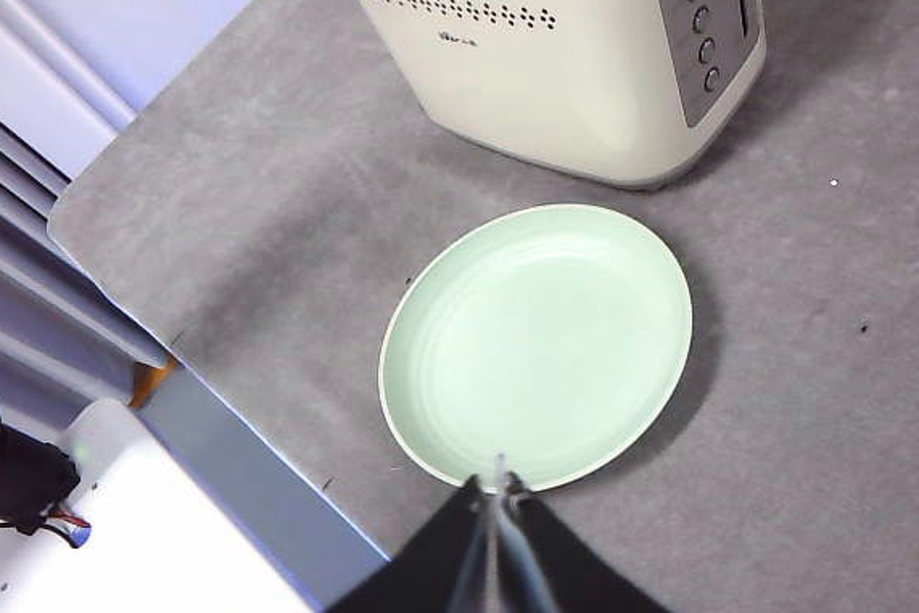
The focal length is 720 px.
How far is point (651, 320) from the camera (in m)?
0.423
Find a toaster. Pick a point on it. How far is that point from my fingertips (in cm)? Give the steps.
Where the fingertips would meet: at (493, 493), depth ≈ 13.4 cm
Toaster: at (578, 66), depth ≈ 39.8 cm
Ahead = object depth − fingertip depth = 39.8 − 13.4 = 26.4 cm
Right of the fingertips ≈ 4.6 cm
Down from the fingertips ≈ -18.3 cm
Straight-line distance = √(ahead² + right² + down²) = √(26.4² + 4.6² + (-18.3)²) = 32.5 cm
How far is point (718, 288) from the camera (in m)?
0.429
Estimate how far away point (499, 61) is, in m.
0.435
